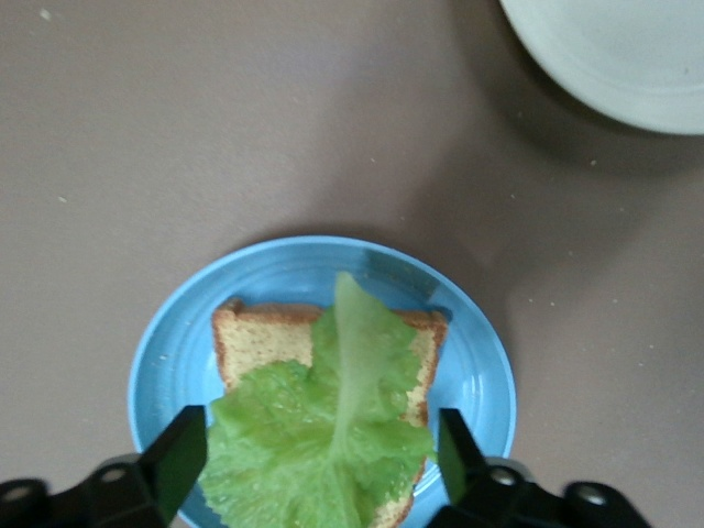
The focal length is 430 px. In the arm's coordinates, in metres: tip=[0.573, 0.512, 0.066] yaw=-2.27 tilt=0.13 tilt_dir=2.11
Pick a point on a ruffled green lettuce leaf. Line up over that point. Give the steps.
Ruffled green lettuce leaf: pixel (331, 430)
Going straight down, the gripper lands at: (326, 420)
Gap right in the picture ≈ 0.003 m
Gap up in the picture ≈ 0.004 m
Picture right, in the arm's axes = (cos(yaw), sin(yaw)) = (cos(-2.27), sin(-2.27)) = (-0.644, -0.765)
Picture up, in the arm's axes = (-sin(yaw), cos(yaw)) = (0.765, -0.644)
Move = gap right × picture right + gap up × picture up = 0.003 × (-0.644, -0.765) + 0.004 × (0.765, -0.644) = (0.001, -0.005) m
Goal = tip + move = (0.573, 0.512) + (0.001, -0.005) = (0.574, 0.507) m
Length of the move = √(0.001² + (-0.005)²) = 0.005 m
Lined up before the move (within 0.02 m)? 0.005 < 0.02, so yes
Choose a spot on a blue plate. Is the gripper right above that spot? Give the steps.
Blue plate: pixel (177, 352)
Going straight down, the gripper lands at: (326, 420)
Gap right in the picture ≈ -0.081 m
Gap up in the picture ≈ 0.003 m
Picture right, in the arm's axes = (cos(yaw), sin(yaw)) = (cos(-2.27), sin(-2.27)) = (-0.644, -0.765)
Picture up, in the arm's axes = (-sin(yaw), cos(yaw)) = (0.765, -0.644)
Move = gap right × picture right + gap up × picture up = -0.081 × (-0.644, -0.765) + 0.003 × (0.765, -0.644) = (0.054, 0.060) m
Goal = tip + move = (0.573, 0.512) + (0.054, 0.060) = (0.627, 0.572) m
Length of the move = √(0.054² + 0.060²) = 0.081 m
Lined up (within 0.02 m)? 0.081 ≥ 0.02, so no
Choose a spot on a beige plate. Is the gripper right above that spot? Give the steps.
Beige plate: pixel (616, 56)
Going straight down, the gripper lands at: (326, 420)
Gap right in the picture ≈ 0.125 m
Gap up in the picture ≈ 0.140 m
Picture right, in the arm's axes = (cos(yaw), sin(yaw)) = (cos(-2.27), sin(-2.27)) = (-0.644, -0.765)
Picture up, in the arm's axes = (-sin(yaw), cos(yaw)) = (0.765, -0.644)
Move = gap right × picture right + gap up × picture up = 0.125 × (-0.644, -0.765) + 0.140 × (0.765, -0.644) = (0.027, -0.186) m
Goal = tip + move = (0.573, 0.512) + (0.027, -0.186) = (0.600, 0.326) m
Length of the move = √(0.027² + (-0.186)²) = 0.188 m
Lined up (within 0.02 m)? 0.188 ≥ 0.02, so no
